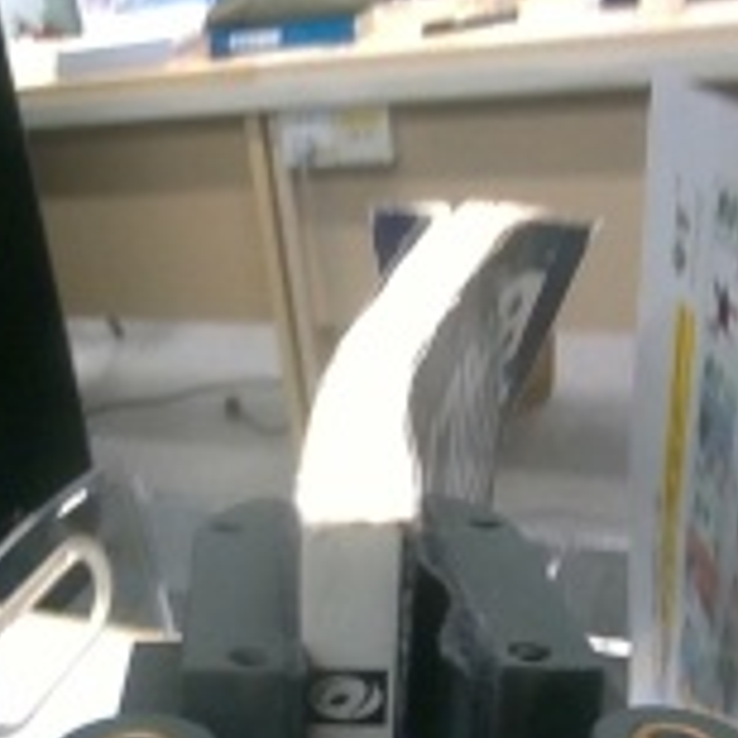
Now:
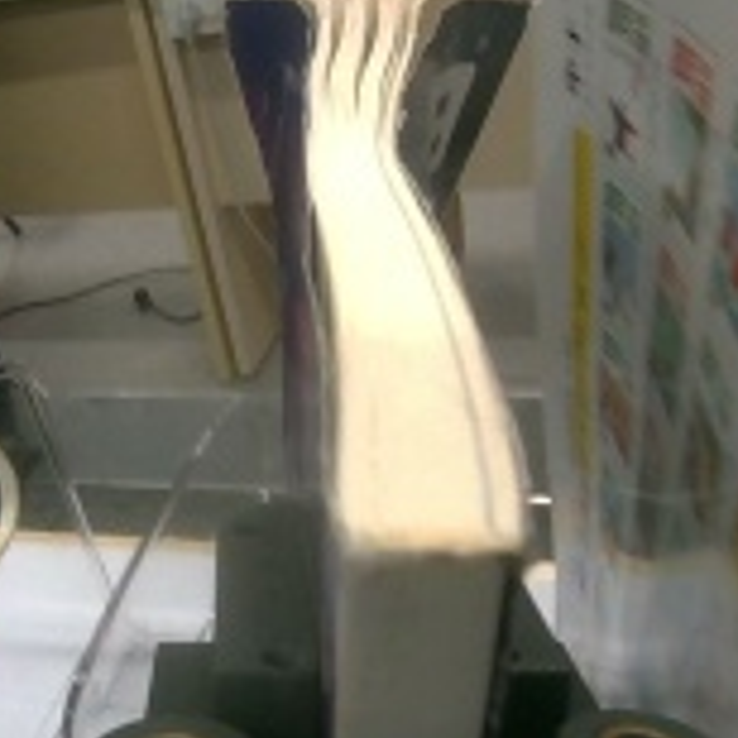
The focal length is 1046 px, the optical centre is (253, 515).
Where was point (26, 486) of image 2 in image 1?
[119, 582]
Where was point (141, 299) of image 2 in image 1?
[232, 407]
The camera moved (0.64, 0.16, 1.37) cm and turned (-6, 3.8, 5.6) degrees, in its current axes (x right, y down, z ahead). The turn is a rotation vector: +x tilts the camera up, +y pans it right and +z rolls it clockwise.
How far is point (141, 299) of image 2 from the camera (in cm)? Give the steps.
Same point in image 1: (232, 407)
Lens distortion: small
Without the rotation = (232, 407) rotated by (6, -3.8, -5.6) degrees = (145, 300)
Parallax in x = 145 - 141 = 4 px, too small to triangulate
Depth by eye ≈ 219.3 cm
